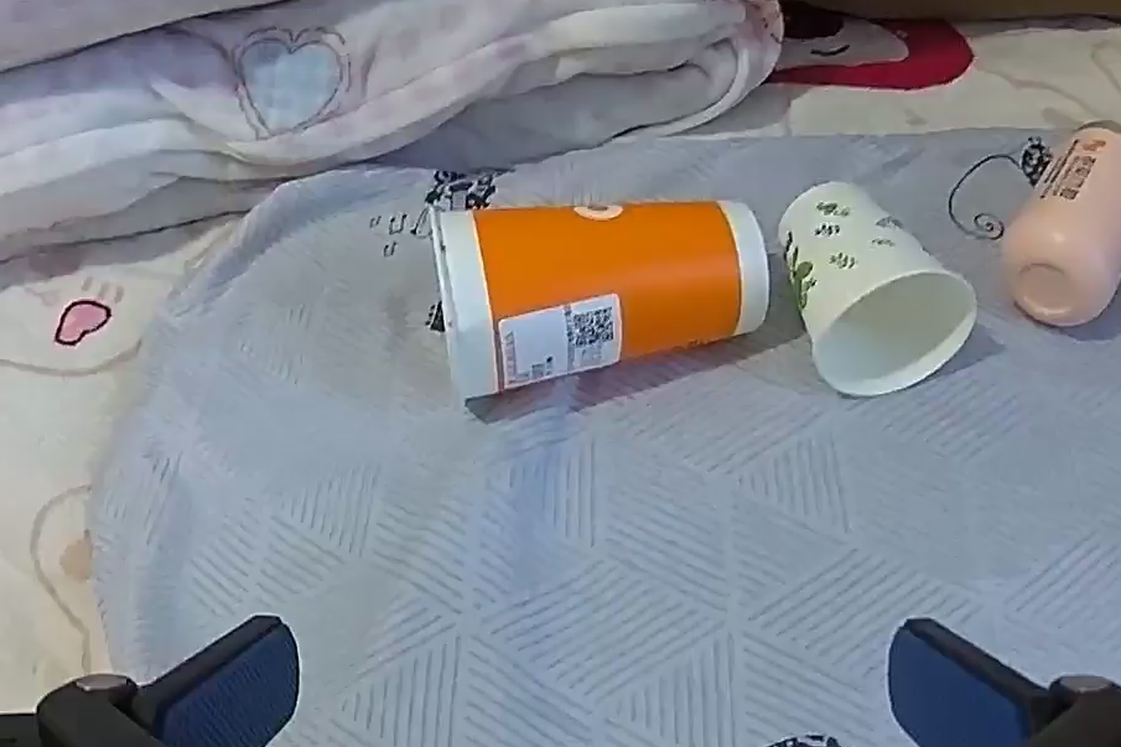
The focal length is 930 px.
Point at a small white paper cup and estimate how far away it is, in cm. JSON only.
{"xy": [885, 314], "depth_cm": 36.2}
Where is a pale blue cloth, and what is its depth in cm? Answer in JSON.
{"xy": [596, 621], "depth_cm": 33.6}
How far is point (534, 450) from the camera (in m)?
0.382
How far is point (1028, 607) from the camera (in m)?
0.321
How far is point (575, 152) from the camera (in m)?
0.507
